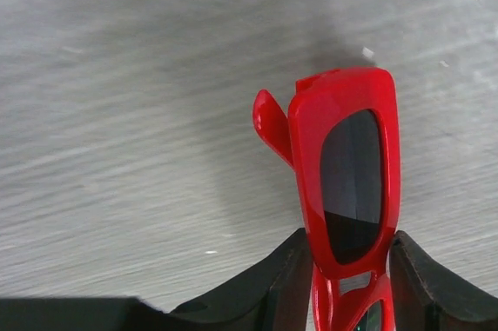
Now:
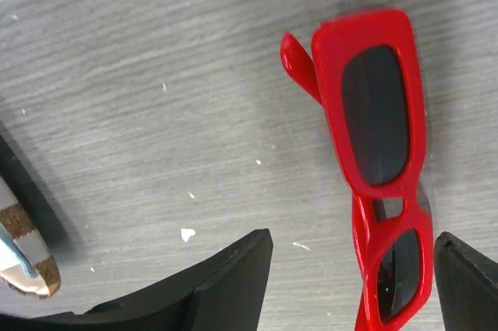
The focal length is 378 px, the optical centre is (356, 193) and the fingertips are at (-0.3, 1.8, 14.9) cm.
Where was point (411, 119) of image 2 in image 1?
[387, 190]
